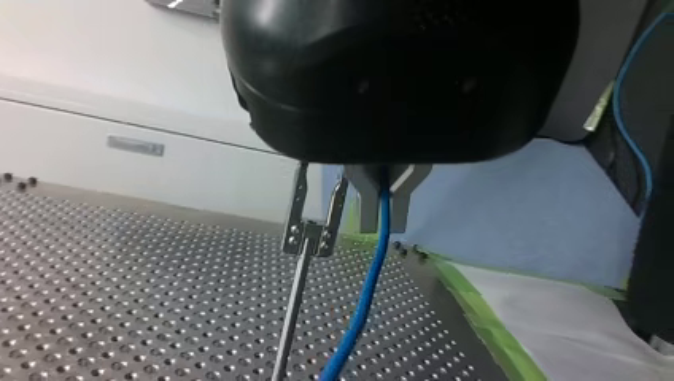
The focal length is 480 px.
[request] Report the depth value at the point at (228, 127). Round it.
[reply] The depth is 48 inches.
[request] What is the distance between the camera and the point at (555, 108)? Round it.
[reply] Its depth is about 46 inches.
[request] Between the point at (38, 221) and the point at (213, 356), how far is it? Round it.
[reply] Approximately 11 inches.
[request] If I'm looking through this camera, how far away is the point at (42, 50)? Round it.
[reply] The point at (42, 50) sits about 48 inches away.
[request] Give the depth of the point at (210, 359) relative to the camera. Round it.
[reply] It's roughly 14 inches from the lens.
[request] the depth at the point at (213, 356)? Round it.
[reply] I'd say 14 inches.
